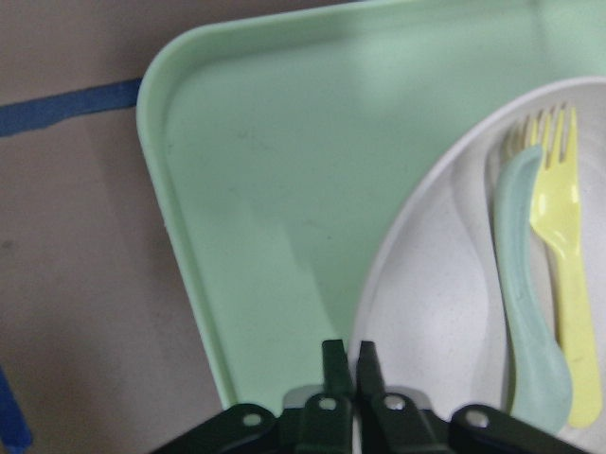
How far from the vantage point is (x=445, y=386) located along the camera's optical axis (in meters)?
0.194

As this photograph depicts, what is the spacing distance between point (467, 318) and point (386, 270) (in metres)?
0.050

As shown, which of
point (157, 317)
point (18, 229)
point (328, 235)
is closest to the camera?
point (18, 229)

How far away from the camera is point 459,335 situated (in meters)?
0.193

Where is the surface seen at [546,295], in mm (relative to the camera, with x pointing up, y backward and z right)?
(-32, -212, 117)

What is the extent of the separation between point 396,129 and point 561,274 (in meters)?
0.105

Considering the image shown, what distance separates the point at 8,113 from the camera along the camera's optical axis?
0.153m

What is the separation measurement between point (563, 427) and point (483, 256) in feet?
0.352

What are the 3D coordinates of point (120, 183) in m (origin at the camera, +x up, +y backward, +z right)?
(0.017, -0.168, -0.071)

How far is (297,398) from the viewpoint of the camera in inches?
5.21

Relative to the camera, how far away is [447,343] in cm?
19.1

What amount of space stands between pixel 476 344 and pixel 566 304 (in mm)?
52

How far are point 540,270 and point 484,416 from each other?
12.5cm

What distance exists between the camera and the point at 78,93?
0.160 m

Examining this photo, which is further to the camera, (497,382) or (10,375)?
(497,382)

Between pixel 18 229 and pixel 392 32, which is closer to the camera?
pixel 18 229

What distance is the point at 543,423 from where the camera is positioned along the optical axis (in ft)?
0.679

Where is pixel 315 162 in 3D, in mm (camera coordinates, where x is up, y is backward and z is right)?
(30, -195, 5)

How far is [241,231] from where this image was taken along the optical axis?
0.613ft

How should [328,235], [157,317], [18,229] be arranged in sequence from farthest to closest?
[328,235] > [157,317] > [18,229]

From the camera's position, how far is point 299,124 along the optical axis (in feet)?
0.624

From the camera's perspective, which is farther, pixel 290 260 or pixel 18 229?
pixel 290 260
